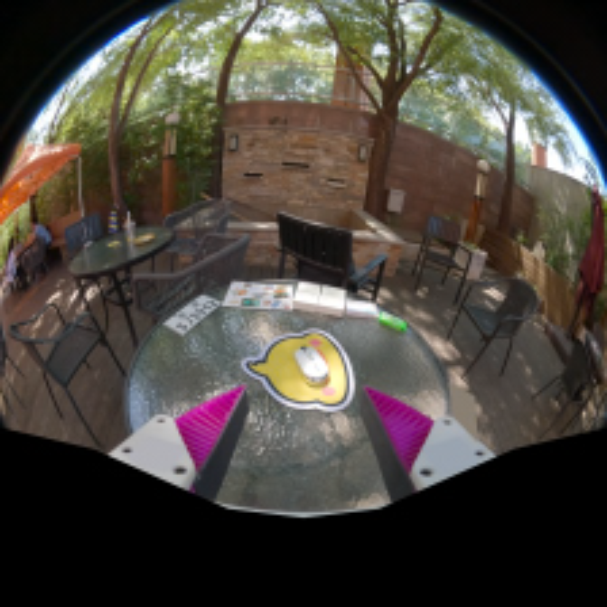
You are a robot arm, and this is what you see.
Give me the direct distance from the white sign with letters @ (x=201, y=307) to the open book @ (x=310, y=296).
Straight line: 329 mm.

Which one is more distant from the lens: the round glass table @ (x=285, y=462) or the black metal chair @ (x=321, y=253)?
The black metal chair lies farther out.

